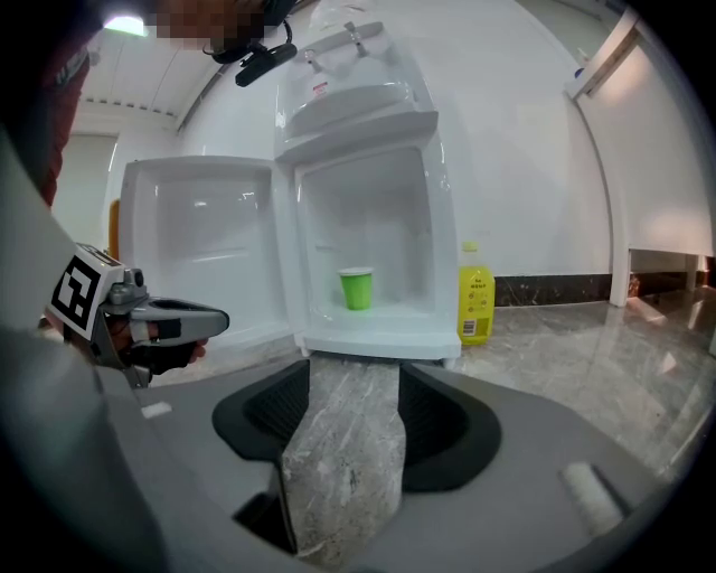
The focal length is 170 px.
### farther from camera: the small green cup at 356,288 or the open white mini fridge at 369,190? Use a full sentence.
Between the small green cup at 356,288 and the open white mini fridge at 369,190, the greater distance from the camera belongs to the open white mini fridge.

